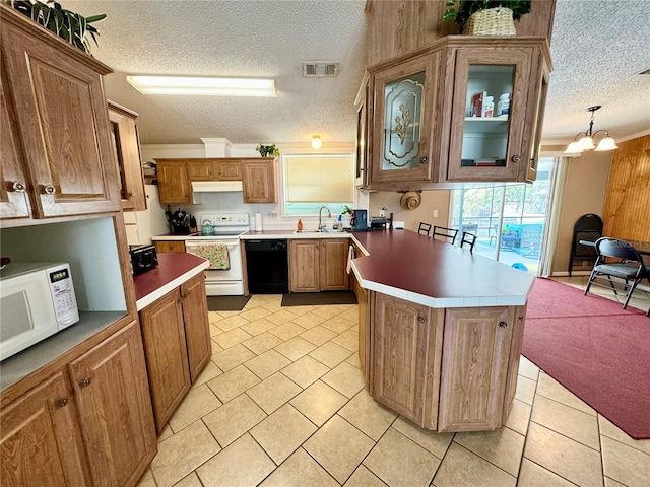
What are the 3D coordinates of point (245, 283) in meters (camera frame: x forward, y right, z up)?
(3.71, -1.22, -0.61)

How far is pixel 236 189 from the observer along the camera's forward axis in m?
3.74

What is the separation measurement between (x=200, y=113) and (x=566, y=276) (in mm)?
6590

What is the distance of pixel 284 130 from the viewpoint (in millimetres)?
3451

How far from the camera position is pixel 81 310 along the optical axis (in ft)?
3.93

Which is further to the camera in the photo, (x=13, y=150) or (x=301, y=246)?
(x=301, y=246)

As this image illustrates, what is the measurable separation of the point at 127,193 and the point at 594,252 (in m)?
6.82

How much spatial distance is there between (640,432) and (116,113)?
3756mm

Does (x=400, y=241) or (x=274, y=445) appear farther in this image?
(x=400, y=241)

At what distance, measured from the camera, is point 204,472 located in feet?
4.27

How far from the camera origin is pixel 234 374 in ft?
6.68

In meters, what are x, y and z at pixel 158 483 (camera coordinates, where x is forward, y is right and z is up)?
(1.25, -0.86, -1.24)

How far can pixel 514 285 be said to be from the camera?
137cm

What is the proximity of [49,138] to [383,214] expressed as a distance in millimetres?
3580

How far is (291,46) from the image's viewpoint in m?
1.74

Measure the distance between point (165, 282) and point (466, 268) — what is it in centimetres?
204

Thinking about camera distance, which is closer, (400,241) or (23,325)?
(23,325)

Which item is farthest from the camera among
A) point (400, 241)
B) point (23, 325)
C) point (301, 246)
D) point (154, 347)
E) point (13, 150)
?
point (301, 246)

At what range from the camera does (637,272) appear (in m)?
3.11

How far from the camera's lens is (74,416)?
0.92m

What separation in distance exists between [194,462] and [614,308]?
4.84 metres

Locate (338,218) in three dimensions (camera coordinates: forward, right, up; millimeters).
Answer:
(4191, 237, 429)

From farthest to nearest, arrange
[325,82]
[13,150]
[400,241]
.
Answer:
1. [400,241]
2. [325,82]
3. [13,150]
